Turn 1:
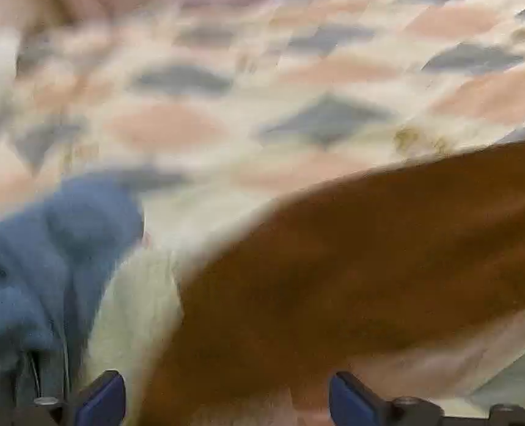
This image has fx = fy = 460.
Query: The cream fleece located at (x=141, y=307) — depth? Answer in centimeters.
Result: 28.0 centimetres
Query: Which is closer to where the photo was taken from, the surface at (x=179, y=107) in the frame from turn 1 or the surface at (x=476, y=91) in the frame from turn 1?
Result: The surface at (x=476, y=91) in the frame from turn 1
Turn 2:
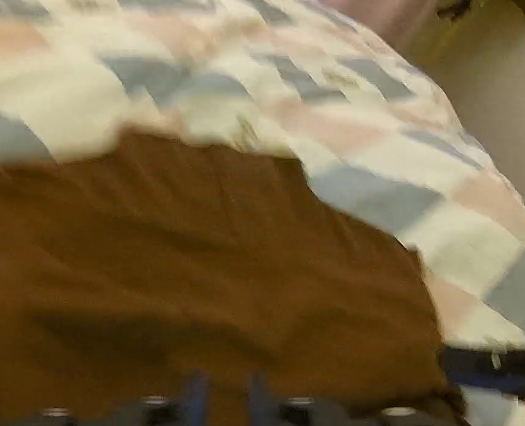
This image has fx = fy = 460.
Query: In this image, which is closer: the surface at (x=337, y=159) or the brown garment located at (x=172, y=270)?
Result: The brown garment located at (x=172, y=270)
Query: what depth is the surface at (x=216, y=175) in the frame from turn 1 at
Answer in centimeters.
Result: 52.1 centimetres
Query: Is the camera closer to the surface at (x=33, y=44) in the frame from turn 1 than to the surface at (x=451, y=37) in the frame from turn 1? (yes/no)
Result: No
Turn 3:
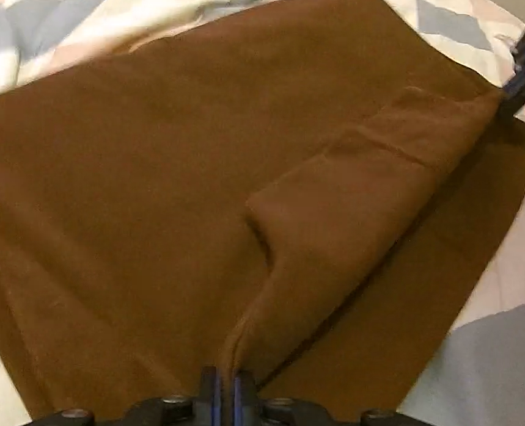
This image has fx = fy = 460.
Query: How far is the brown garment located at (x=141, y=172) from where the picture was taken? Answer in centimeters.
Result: 21.8 centimetres
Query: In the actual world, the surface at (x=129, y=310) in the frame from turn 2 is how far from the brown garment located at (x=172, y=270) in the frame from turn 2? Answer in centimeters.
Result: 4.7 centimetres
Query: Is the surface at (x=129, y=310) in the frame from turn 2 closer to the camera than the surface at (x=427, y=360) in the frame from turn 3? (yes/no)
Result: No
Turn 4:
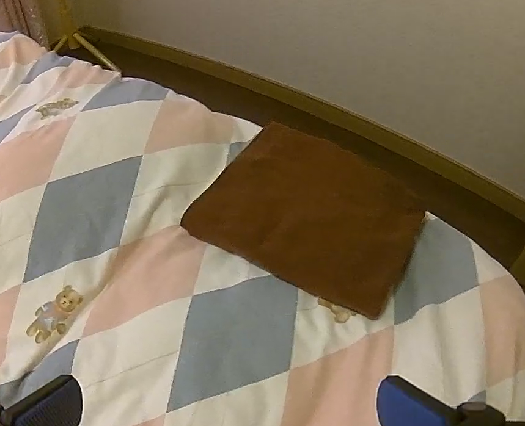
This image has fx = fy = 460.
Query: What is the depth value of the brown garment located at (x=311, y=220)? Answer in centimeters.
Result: 55.8 centimetres
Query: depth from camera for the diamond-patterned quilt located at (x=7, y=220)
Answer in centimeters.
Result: 54.1 centimetres
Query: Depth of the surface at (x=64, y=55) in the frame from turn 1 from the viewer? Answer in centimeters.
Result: 85.9 centimetres
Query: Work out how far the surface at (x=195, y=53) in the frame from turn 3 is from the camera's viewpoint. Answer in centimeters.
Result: 28.3 centimetres
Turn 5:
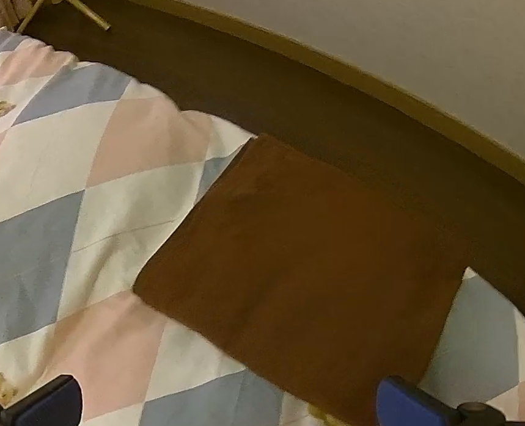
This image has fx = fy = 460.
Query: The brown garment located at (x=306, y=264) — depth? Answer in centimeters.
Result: 41.0 centimetres
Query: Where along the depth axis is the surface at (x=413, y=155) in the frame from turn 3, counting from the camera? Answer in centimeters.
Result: 25.8 centimetres
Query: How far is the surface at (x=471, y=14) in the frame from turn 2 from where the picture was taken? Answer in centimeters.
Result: 165.1 centimetres
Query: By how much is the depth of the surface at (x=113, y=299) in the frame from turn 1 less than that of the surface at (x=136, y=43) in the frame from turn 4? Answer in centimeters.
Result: 161.5 centimetres
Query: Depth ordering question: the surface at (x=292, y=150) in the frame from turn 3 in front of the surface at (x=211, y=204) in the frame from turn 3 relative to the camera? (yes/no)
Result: No
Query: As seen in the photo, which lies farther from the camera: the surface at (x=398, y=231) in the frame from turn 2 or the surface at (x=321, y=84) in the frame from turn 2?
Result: The surface at (x=321, y=84) in the frame from turn 2
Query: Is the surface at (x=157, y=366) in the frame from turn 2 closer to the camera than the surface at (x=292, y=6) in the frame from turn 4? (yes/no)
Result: Yes
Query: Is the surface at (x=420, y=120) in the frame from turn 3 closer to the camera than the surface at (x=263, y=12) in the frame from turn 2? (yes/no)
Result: Yes
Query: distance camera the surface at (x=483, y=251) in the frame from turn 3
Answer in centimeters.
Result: 24.6 centimetres
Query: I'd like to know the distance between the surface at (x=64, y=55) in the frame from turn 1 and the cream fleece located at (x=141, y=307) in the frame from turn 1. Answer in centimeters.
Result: 78.1 centimetres
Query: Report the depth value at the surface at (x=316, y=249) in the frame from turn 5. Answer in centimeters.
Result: 41.6 centimetres
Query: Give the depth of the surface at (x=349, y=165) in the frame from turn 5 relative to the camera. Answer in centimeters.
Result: 127.0 centimetres
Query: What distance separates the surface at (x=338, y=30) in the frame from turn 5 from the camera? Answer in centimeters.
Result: 128.1 centimetres
